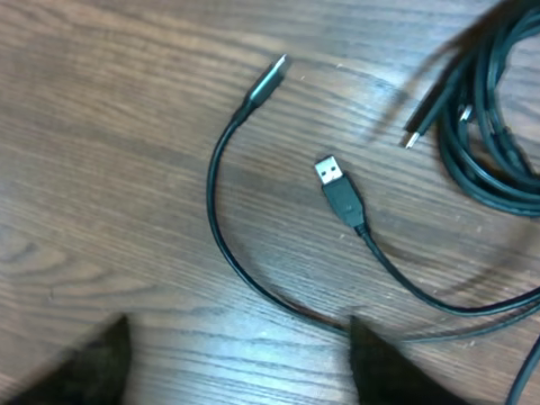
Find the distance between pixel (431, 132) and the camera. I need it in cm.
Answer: 19.9 cm.
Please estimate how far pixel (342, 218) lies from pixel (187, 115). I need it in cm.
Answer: 10.8 cm.
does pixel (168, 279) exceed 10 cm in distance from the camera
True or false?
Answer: True.
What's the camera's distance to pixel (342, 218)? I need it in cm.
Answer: 21.1 cm.
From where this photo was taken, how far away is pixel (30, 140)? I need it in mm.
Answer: 229 mm.
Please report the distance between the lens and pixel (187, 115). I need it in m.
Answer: 0.213 m.
